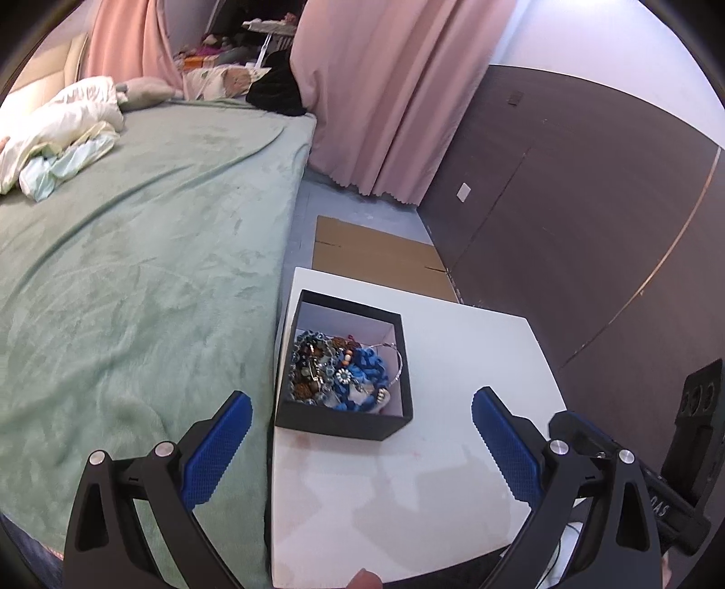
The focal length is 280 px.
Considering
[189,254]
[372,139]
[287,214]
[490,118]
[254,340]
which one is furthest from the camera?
[372,139]

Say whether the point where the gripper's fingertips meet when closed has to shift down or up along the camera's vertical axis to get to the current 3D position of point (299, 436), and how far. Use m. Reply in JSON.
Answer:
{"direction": "down", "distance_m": 0.076}

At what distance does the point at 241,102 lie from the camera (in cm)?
100.4

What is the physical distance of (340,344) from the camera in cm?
28.2

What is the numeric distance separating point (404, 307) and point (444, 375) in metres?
0.11

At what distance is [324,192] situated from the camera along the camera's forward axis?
61.47 inches

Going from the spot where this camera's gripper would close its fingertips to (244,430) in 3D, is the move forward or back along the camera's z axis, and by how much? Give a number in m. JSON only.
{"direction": "back", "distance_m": 0.034}

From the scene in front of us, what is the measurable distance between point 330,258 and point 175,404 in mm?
1005

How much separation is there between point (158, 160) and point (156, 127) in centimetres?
41.3

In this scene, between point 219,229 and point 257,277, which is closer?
point 257,277

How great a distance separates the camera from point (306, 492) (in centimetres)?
19.0

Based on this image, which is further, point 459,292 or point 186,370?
point 459,292

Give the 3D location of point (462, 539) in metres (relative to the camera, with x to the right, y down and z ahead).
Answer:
(0.097, 0.222, 0.188)

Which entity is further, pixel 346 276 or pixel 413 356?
pixel 346 276

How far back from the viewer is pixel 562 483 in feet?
0.15

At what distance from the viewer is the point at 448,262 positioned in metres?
1.39

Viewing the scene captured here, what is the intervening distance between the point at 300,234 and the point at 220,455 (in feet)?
4.00

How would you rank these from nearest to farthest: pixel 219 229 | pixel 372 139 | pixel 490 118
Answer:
1. pixel 219 229
2. pixel 490 118
3. pixel 372 139

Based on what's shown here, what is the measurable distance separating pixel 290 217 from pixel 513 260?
2.807ft

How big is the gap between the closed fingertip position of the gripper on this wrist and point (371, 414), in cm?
8.0

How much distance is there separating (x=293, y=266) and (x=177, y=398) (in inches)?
35.03

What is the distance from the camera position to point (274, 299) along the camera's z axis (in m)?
0.33

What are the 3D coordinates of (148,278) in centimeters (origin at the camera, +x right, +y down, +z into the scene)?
(-25.8, -3.9, 26.3)

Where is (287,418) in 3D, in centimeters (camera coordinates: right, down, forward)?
(-6.0, 8.6, 20.4)

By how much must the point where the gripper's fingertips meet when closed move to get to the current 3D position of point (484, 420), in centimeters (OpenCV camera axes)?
(4.7, 0.8, -3.6)

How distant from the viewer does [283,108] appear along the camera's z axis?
1.03 meters

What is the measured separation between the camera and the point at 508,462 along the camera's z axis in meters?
0.07
